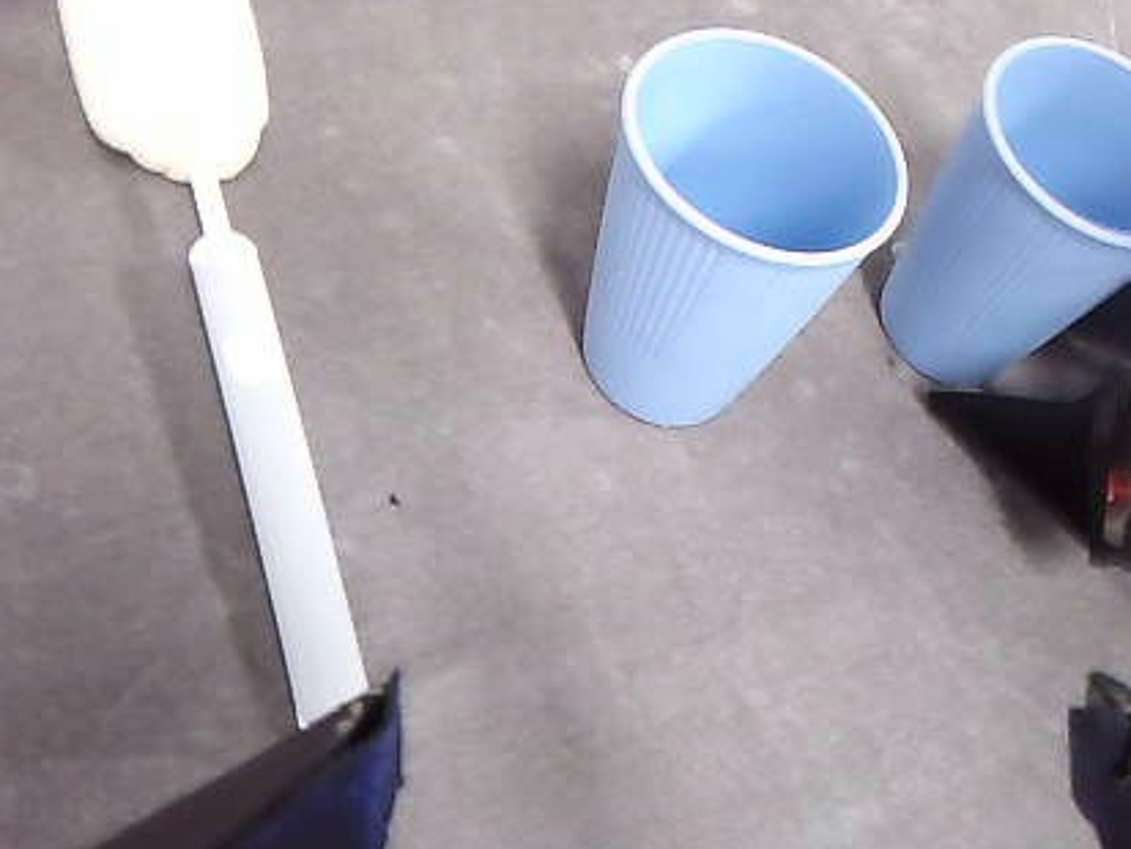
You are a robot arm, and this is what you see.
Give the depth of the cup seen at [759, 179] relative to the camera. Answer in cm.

~40.1 centimeters

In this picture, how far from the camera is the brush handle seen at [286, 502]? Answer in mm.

~339 millimeters

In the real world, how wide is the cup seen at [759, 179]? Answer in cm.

~7.6 centimeters

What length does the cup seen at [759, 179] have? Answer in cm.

~11.6 centimeters

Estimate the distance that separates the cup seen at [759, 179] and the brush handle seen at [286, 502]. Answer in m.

~0.177 meters

